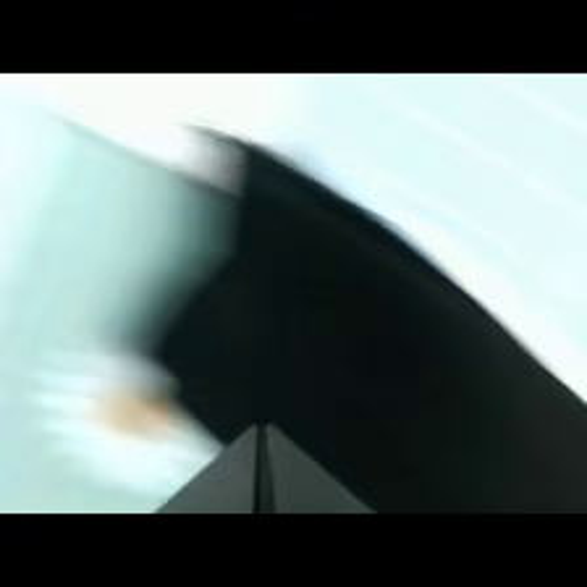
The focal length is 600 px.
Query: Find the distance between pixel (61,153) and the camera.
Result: Its depth is about 48.7 cm.
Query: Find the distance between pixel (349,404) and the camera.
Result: Its depth is about 43.4 cm.
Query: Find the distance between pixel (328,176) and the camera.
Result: Its depth is about 47.9 cm.
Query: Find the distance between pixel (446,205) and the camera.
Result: Its depth is about 47.5 cm.
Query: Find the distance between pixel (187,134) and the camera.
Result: Its depth is about 48.3 cm.
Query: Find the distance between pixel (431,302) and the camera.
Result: Its depth is about 43.9 cm.
